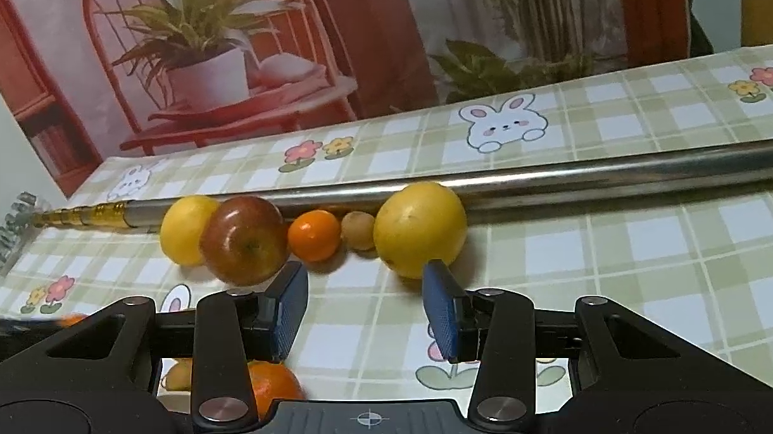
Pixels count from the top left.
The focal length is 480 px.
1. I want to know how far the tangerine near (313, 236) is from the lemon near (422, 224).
~9.0 centimeters
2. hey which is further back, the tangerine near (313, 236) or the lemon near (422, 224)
The tangerine
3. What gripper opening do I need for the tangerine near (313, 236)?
~3.7 centimeters
